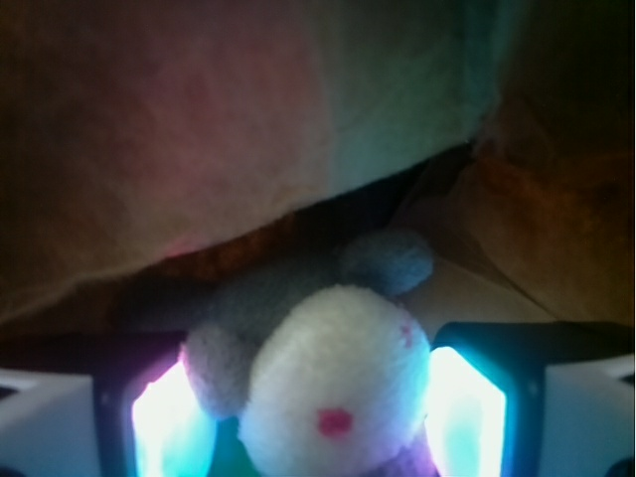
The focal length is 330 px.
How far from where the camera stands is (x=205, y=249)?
0.078m

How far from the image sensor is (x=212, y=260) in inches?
3.05

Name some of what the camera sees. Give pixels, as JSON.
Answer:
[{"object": "gray animal", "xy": [328, 397]}]
